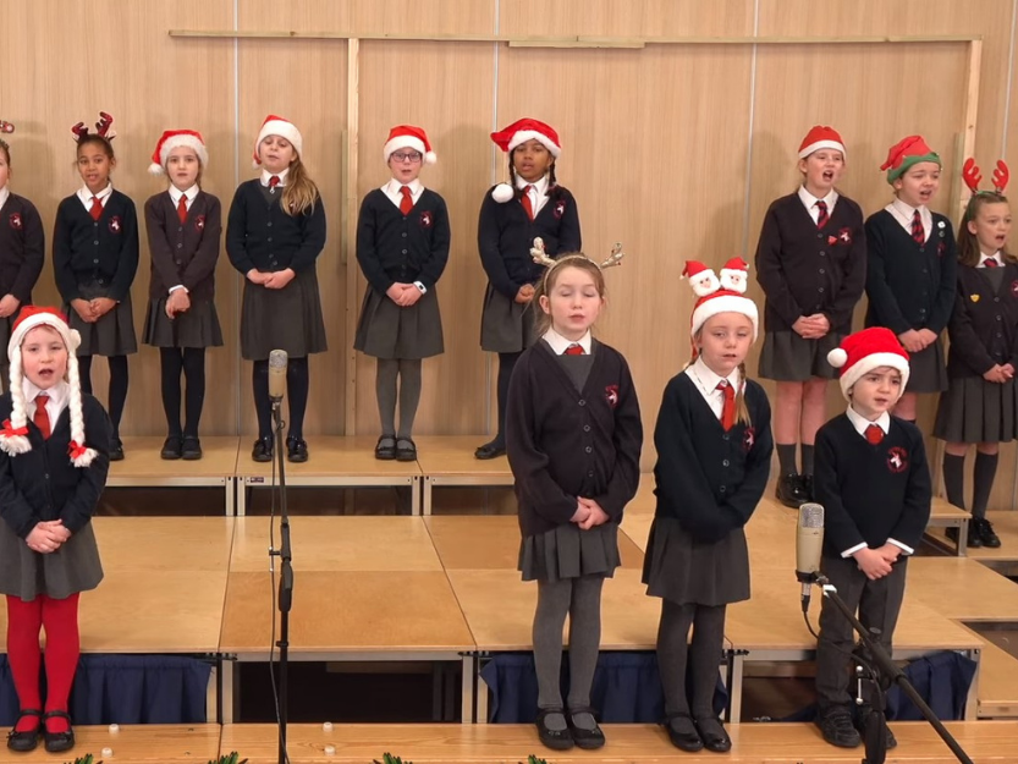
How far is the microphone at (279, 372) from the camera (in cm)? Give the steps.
Edge pixels: (280, 349), (278, 401)
True span parallel to the image plane ≈ 13.3 cm
Apparent span = √((280 − 278)² + (401 − 349)²) = 52 px
Focal length ≈ 1190 px
Depth = focal length × true span / apparent span = 1190 × 13.3 / 52 = 304.4 cm
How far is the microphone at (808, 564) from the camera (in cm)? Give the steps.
Edge pixels: (811, 502), (805, 612)
True span parallel to the image plane ≈ 22.0 cm
Apparent span = √((811 − 805)² + (612 − 502)²) = 110 px
Depth = focal length × true span / apparent span = 1190 × 22.0 / 110 = 238.0 cm
